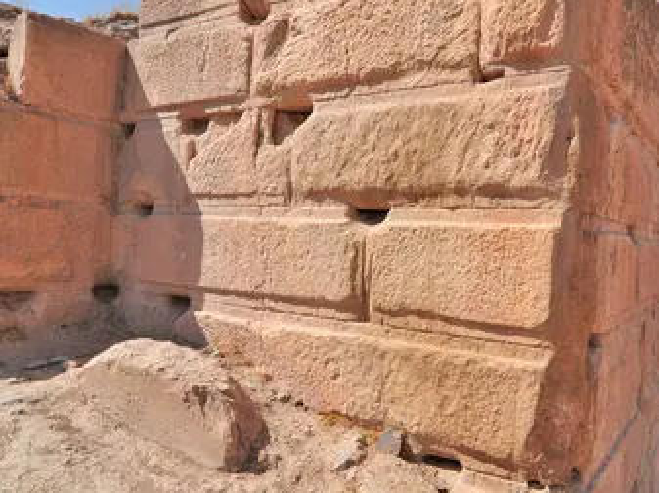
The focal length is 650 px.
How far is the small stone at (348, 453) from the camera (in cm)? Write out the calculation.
Endpoints: (360, 435), (335, 472)
Actual size: about 17.4 cm
Apparent size = sqrt((360 - 335)^2 + (472 - 435)^2) = 45 px
Depth = focal length * actual size / apparent size = 650 * 17.4 / 45 = 251.3 cm
